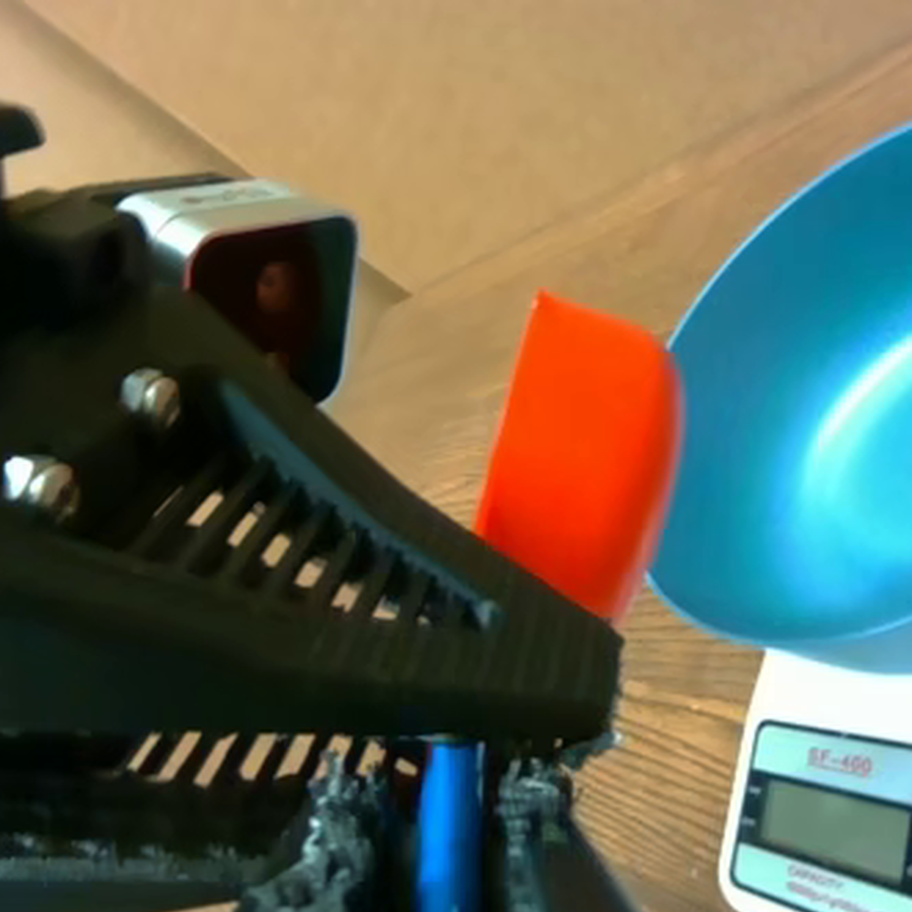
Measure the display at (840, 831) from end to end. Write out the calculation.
Real size ≈ 4.6 cm
Edge pixels: (763, 812), (905, 848)
Apparent size = √((905 - 763)² + (848 - 812)²) = 146 px
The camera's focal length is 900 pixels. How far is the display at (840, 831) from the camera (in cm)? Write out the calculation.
Distance from the camera = focal length · real size / apparent size = 900 · 4.6 / 146 = 28.4 cm
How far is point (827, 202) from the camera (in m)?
0.29
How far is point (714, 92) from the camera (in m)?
0.56
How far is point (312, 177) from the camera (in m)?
0.84
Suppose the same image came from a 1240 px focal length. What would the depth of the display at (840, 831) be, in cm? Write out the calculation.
Distance from the camera = focal length · real size / apparent size = 1240 · 4.6 / 146 = 39.1 cm
